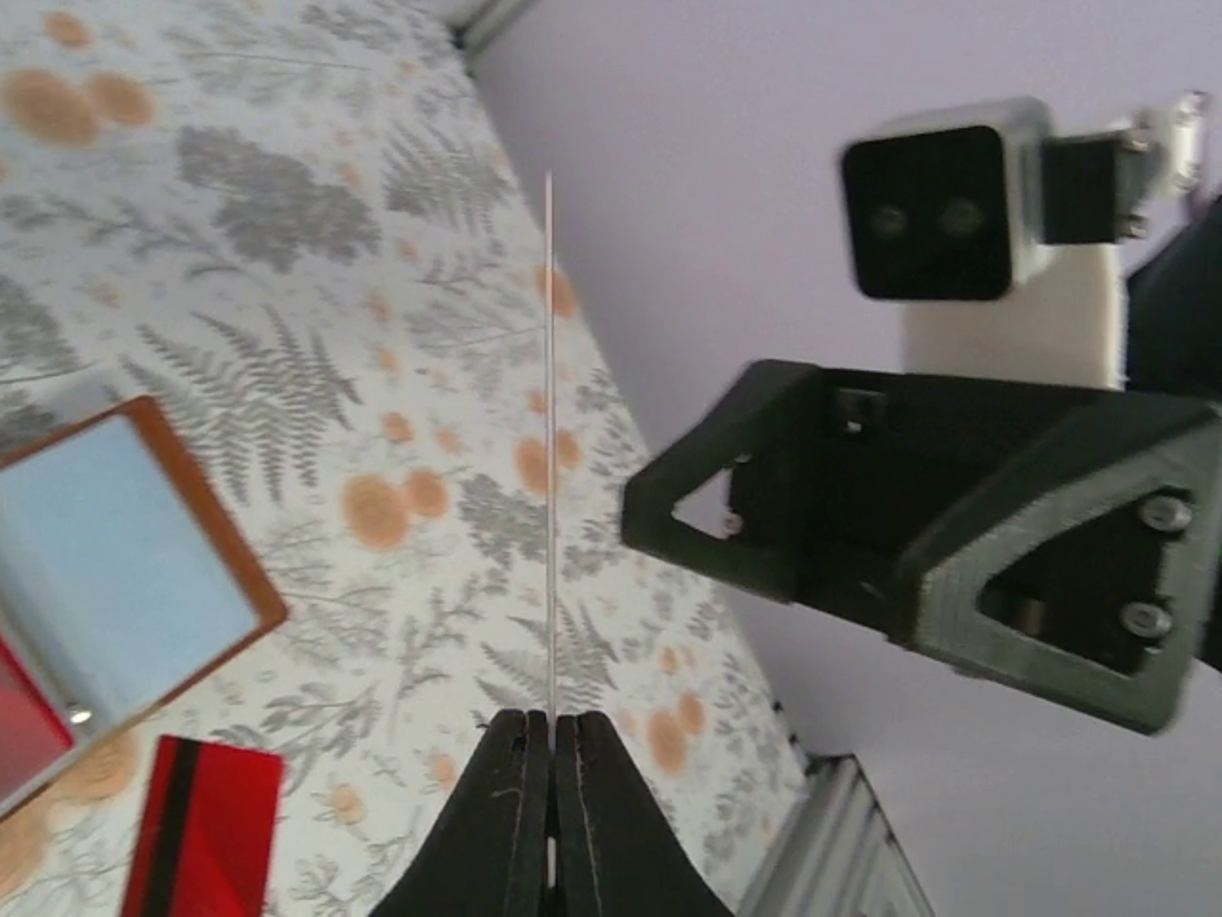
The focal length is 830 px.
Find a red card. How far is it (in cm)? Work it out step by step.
Position in the image: (199, 868)
Edges: (143, 825), (269, 846)
Apparent size = √((269 - 143)² + (846 - 825)²) = 128 px
True size ≈ 4.8 cm
Distance = focal length · true size / apparent size = 830 · 4.8 / 128 = 31.1 cm
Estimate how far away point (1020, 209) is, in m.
0.183
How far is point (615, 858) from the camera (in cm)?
6.1
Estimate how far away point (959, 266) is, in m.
0.196
